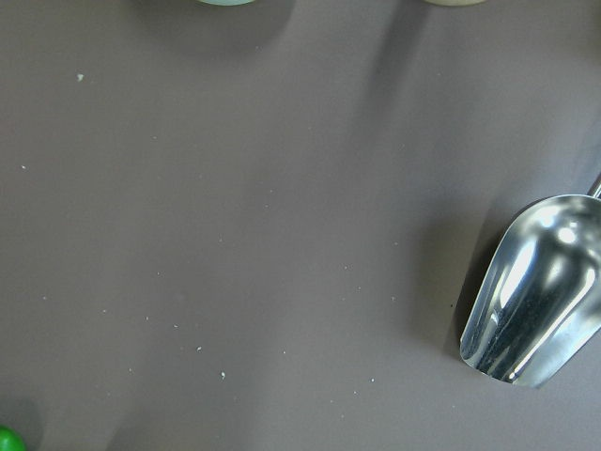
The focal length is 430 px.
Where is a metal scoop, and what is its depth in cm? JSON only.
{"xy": [535, 315], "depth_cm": 31.9}
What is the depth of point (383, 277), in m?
0.338
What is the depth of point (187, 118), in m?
0.342
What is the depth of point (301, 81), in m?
0.346
